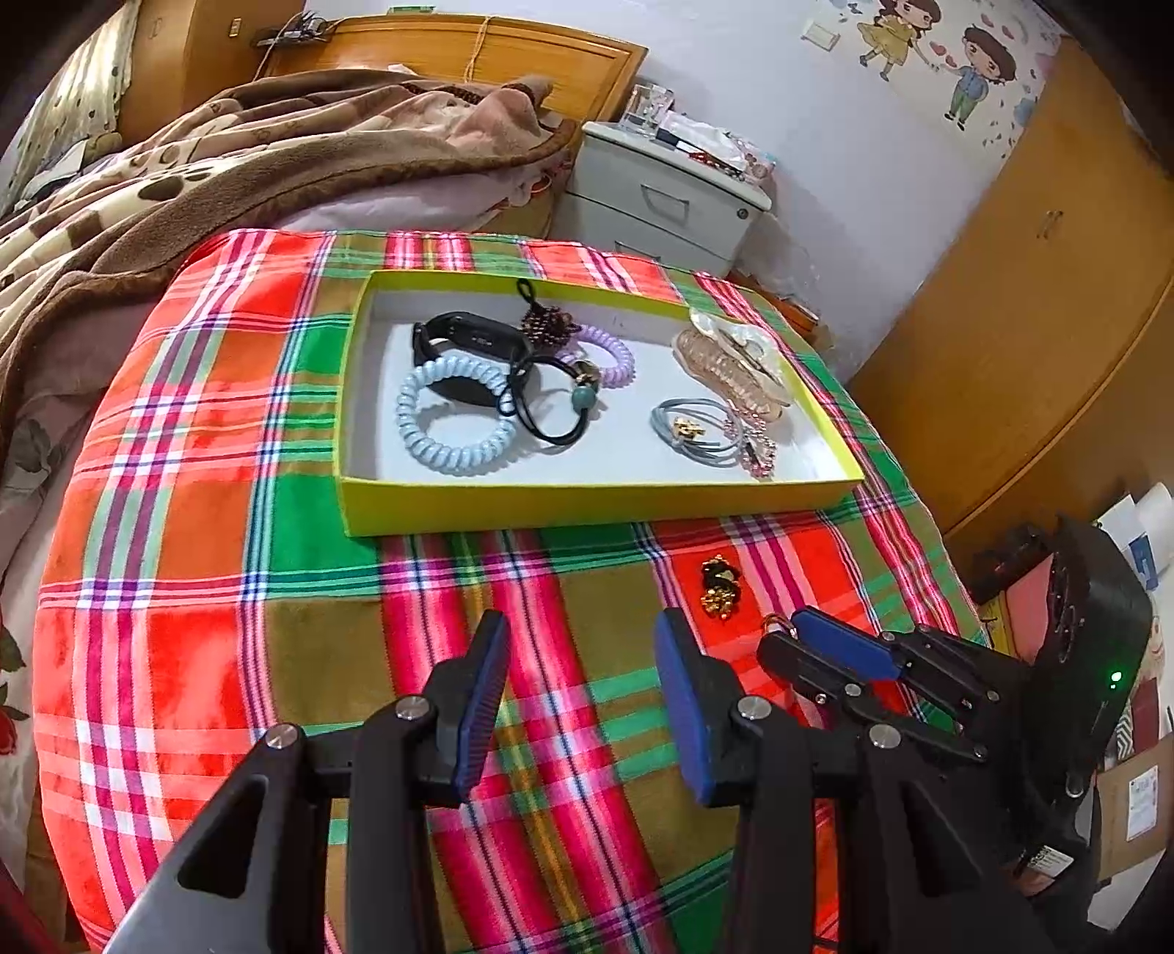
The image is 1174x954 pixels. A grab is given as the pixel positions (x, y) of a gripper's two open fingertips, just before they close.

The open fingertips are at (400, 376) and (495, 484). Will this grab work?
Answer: Yes

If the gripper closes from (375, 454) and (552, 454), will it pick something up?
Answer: No

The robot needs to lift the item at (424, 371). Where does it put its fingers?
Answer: [[376, 404], [537, 404]]

